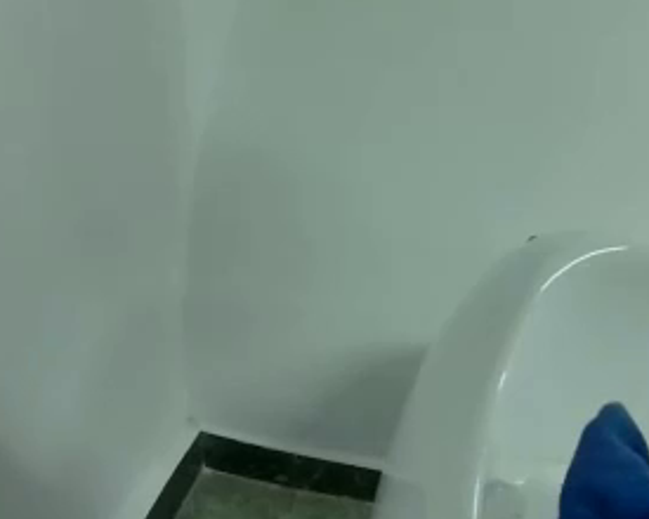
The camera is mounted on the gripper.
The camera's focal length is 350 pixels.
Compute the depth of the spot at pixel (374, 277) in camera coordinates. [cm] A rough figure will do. 53
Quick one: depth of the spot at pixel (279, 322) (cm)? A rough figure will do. 57
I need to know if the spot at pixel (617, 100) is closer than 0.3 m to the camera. No.
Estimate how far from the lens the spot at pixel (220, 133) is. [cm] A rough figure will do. 54
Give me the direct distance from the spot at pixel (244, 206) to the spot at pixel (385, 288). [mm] 235
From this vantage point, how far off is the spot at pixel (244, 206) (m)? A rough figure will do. 0.55
